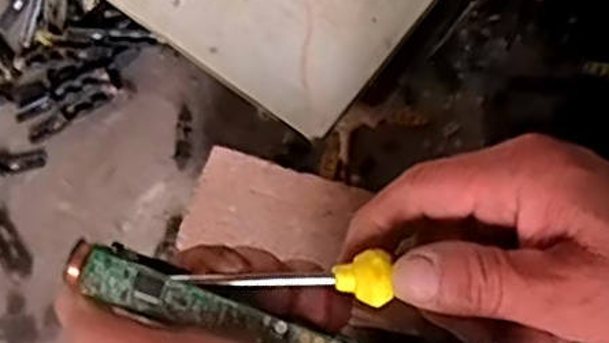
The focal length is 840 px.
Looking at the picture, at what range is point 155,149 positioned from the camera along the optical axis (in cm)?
84.3

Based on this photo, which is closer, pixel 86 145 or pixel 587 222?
pixel 587 222

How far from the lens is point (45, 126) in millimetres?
853

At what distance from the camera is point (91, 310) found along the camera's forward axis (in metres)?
0.291

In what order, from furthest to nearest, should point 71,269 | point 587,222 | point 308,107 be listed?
point 308,107
point 71,269
point 587,222

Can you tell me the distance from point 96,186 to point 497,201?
0.623m

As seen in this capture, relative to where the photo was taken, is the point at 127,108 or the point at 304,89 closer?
the point at 304,89

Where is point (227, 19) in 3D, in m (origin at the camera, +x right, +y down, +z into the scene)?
(-0.035, -0.070, 0.391)

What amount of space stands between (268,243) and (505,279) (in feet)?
1.497

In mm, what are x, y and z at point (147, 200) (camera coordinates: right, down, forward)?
(-155, 28, 831)

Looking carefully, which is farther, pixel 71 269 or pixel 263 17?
pixel 263 17

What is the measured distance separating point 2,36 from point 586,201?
75.3 cm

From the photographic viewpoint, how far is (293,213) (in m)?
0.717

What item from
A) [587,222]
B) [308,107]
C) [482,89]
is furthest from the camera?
[482,89]

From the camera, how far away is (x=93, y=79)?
2.806 feet

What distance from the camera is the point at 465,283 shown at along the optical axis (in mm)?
271

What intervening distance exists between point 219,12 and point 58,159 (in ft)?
1.652

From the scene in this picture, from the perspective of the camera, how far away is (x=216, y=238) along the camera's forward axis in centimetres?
71.7

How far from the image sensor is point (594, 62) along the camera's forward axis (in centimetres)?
80.6

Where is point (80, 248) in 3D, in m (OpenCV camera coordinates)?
(-0.079, 0.027, 0.298)

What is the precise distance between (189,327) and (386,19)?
17.7 centimetres

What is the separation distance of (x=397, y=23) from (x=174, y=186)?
48.5cm

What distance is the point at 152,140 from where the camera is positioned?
845 mm
